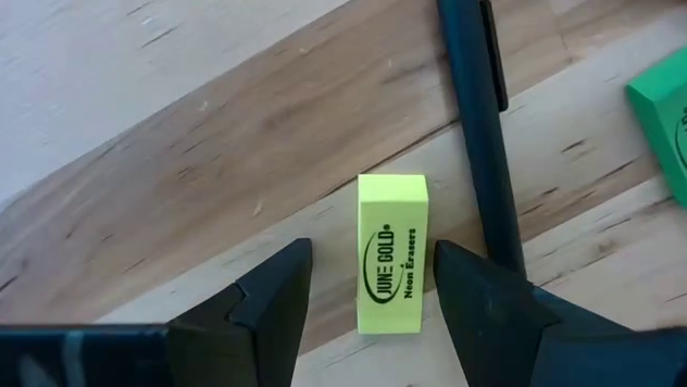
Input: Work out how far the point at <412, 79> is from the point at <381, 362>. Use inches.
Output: 3.3
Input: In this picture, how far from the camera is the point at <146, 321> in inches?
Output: 4.1
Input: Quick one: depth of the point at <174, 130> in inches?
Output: 3.6
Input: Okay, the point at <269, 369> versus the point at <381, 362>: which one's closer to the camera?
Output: point at <269, 369>
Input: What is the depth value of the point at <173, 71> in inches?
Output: 3.4
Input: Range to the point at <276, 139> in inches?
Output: 3.6
